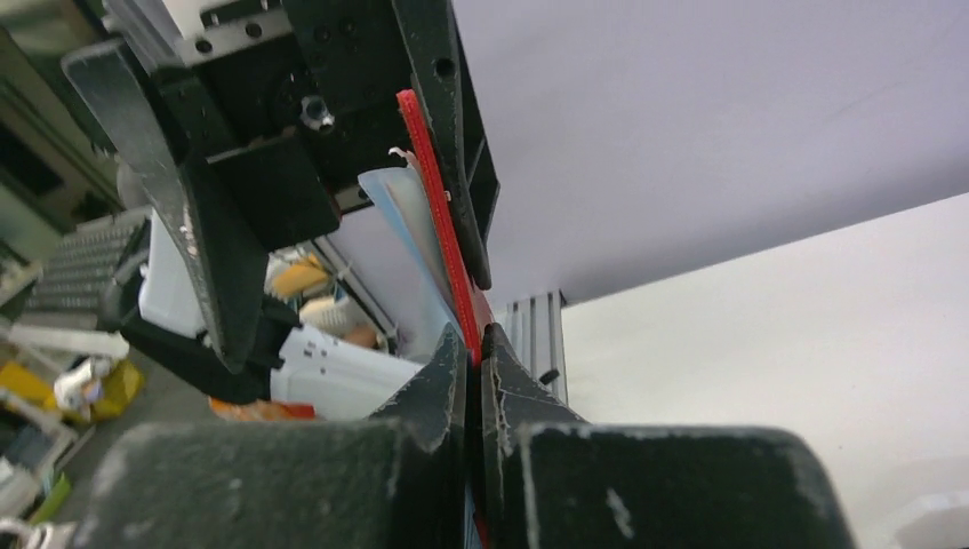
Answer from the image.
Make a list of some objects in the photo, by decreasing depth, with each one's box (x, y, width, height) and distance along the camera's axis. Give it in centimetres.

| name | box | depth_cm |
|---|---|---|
| yellow plastic bag | [45, 359, 100, 64] | 299.1 |
| black keyboard | [21, 212, 128, 117] | 63.5 |

